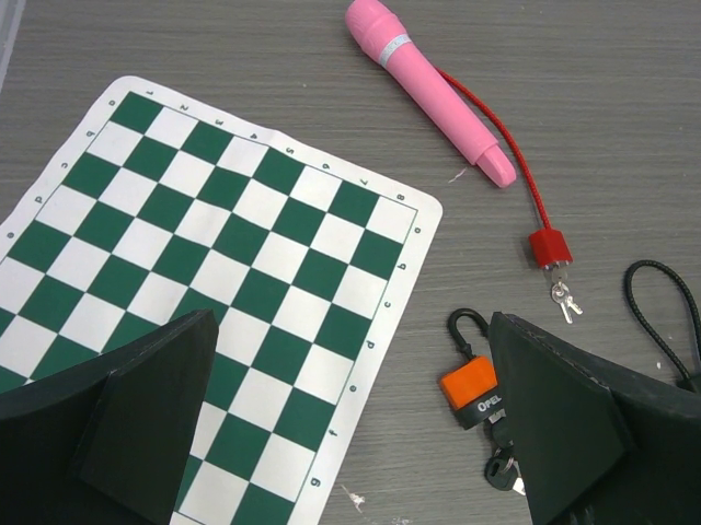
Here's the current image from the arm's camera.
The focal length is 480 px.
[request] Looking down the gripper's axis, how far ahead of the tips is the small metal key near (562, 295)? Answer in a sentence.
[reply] Along the tool axis, the small metal key near (562, 295) sits beyond the tool tip by 16.2 cm.
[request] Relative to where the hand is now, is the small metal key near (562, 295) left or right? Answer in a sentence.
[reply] Aligning the TCP with the small metal key near (562, 295) requires a shift to the right.
